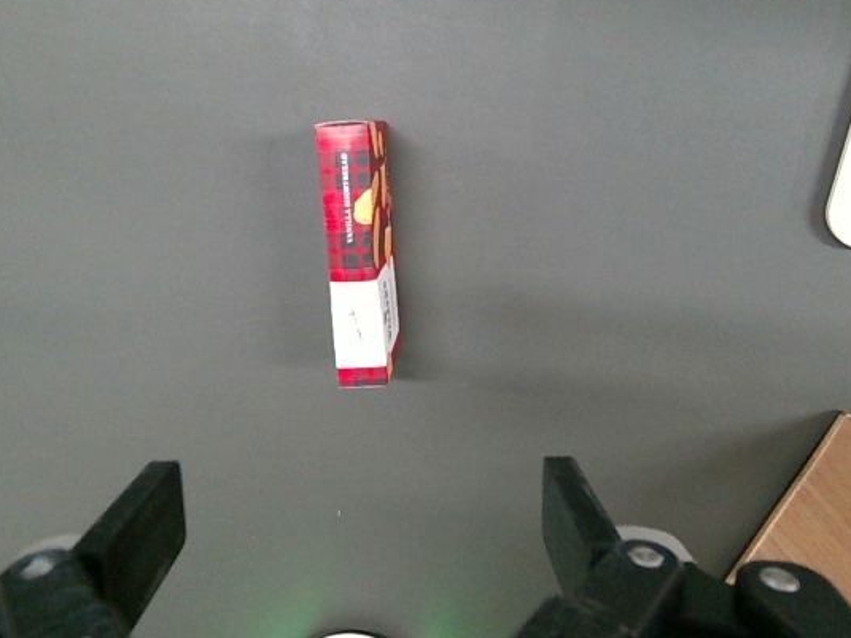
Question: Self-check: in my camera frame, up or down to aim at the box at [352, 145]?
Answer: up

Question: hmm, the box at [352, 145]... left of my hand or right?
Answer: left

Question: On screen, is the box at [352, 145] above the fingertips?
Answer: yes

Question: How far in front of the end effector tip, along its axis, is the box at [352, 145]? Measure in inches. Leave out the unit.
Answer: 12.5

